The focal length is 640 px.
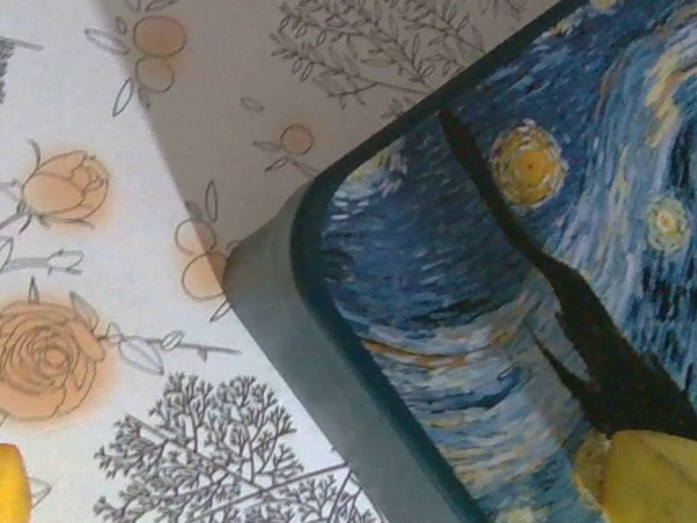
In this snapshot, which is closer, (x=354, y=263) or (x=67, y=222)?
(x=354, y=263)

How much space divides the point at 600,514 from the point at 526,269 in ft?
0.124

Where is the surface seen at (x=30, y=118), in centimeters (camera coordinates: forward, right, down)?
(14.2, -7.5, -3.4)

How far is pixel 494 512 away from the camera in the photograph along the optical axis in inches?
3.68

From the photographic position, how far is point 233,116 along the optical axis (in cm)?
15.9

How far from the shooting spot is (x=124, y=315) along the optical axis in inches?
5.74

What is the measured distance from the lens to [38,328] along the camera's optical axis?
5.46 inches

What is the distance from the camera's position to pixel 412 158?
94 millimetres

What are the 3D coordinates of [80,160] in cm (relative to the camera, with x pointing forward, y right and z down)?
(14.5, -6.4, -2.4)

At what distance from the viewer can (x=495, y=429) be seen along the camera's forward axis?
0.310ft

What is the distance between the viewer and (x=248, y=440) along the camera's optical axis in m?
0.153

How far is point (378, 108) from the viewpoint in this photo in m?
0.174

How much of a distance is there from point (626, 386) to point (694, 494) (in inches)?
0.99

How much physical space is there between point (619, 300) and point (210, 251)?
0.304ft

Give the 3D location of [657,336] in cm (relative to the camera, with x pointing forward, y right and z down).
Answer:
(10.3, 4.8, 1.2)

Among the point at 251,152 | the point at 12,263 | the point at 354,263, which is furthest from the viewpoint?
the point at 251,152

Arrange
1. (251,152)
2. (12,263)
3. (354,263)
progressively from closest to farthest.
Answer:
(354,263), (12,263), (251,152)

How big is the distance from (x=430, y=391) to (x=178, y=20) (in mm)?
116

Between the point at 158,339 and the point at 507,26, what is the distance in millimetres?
135

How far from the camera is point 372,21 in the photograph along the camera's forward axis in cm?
17.6

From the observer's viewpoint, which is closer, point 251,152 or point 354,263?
point 354,263
